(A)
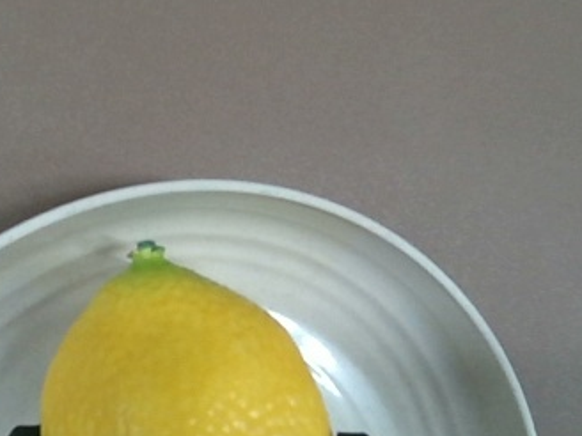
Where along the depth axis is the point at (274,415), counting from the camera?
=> 13.3 centimetres
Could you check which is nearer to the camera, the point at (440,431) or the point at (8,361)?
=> the point at (8,361)
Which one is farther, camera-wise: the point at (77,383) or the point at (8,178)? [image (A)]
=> the point at (8,178)
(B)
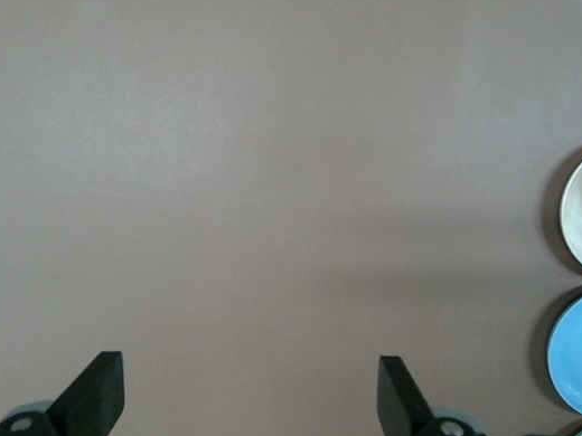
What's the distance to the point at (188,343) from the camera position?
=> 59.6 centimetres
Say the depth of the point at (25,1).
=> 55.1 centimetres
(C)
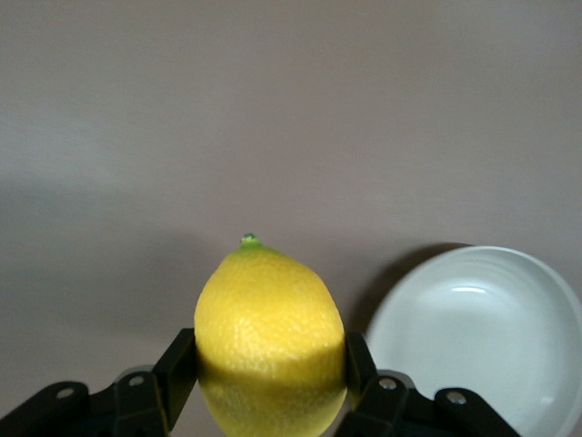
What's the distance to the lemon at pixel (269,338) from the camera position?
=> 11.9 centimetres
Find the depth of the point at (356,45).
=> 27.1 centimetres
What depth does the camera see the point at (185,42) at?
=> 25.4 centimetres
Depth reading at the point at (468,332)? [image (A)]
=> 18.2 centimetres
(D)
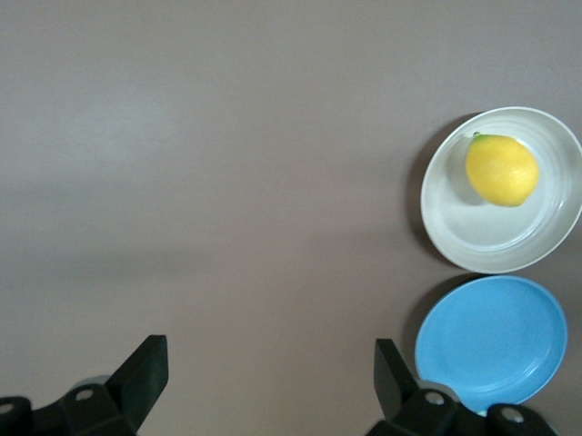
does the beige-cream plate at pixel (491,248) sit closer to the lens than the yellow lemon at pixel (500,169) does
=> no
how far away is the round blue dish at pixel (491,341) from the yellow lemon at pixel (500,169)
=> 22.5 centimetres
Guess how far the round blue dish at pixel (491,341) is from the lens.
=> 44.1 centimetres
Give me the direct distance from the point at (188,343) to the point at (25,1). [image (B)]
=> 50.5 centimetres
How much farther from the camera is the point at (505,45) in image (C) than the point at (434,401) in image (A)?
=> 9.9 centimetres
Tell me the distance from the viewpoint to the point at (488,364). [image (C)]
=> 27.6 centimetres
